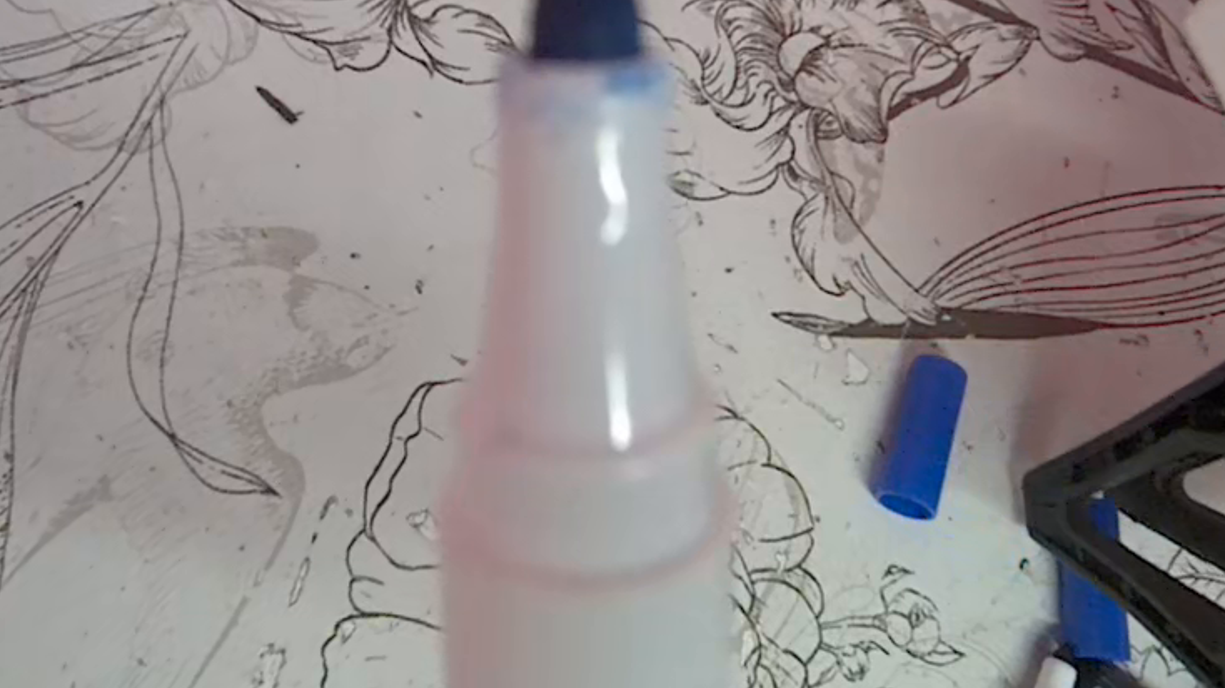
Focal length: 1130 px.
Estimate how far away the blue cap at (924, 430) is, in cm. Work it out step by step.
Actual span ≈ 3.8 cm
Edge pixels: (900, 515), (945, 358)
Span in the image = √((945 - 900)² + (515 - 358)²) = 163 px
Distance = focal length × actual span / span in the image = 1130 × 3.8 / 163 = 26.3 cm
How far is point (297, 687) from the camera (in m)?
0.213
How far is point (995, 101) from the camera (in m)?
0.309
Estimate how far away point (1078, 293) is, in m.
0.299
